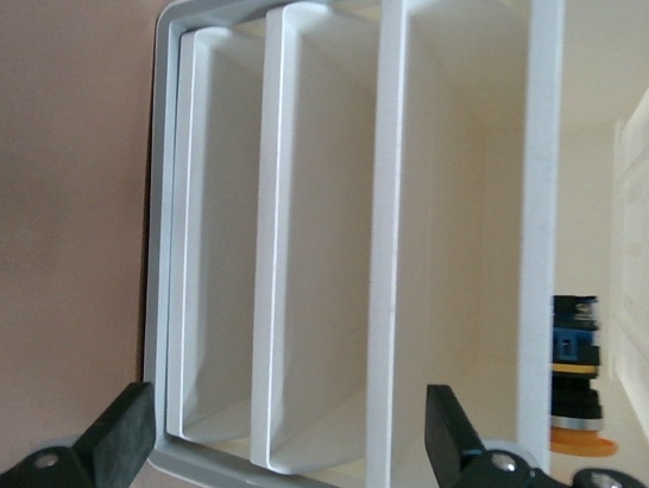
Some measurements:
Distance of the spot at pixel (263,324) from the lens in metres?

0.248m.

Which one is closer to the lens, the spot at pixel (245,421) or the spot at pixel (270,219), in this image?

The spot at pixel (270,219).

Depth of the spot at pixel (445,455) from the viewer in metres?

0.126m.

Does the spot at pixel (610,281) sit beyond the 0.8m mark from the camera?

No.

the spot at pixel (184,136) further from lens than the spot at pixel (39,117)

Yes.

